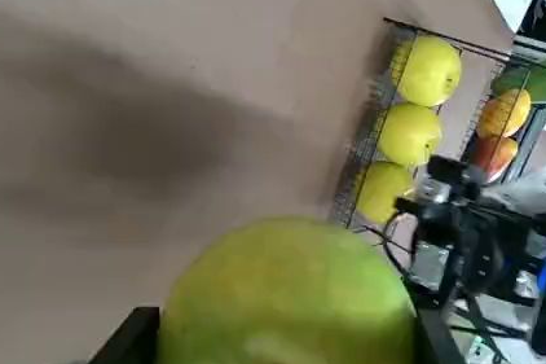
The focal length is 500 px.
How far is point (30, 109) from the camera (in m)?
0.436
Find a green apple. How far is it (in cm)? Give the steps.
Pixel: (283, 352)
Edge pixels: (159, 340), (413, 340)
Span in pixels = 413 − 159 = 254 px
Physical span ≈ 6.9 cm
Depth = focal length × physical span / span in pixels = 500 × 6.9 / 254 = 13.6 cm
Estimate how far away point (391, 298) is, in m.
0.137
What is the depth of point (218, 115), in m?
0.607
